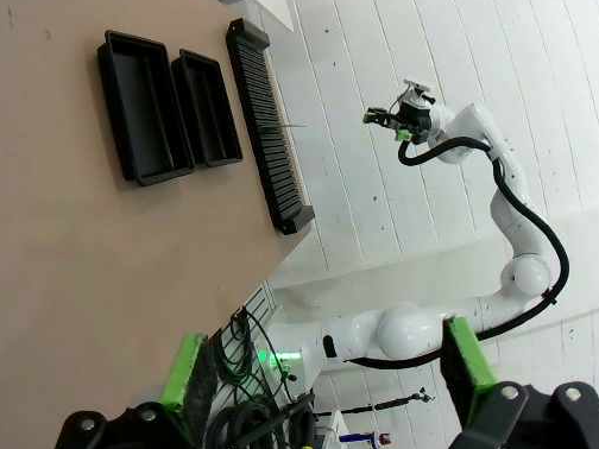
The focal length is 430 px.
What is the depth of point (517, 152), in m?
1.937
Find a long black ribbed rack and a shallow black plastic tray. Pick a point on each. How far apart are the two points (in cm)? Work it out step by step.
Long black ribbed rack: pixel (247, 40), depth ≈ 90.7 cm
Shallow black plastic tray: pixel (139, 88), depth ≈ 51.3 cm
Offset across the image ≈ 21.7 cm
Depth offset = 90.7 − 51.3 = 39.4 cm
Straight-line distance = √(offset across the image² + depth offset²) = √(21.7² + 39.4²) = 45.0 cm
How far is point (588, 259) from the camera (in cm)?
185.7
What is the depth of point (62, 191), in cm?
35.2
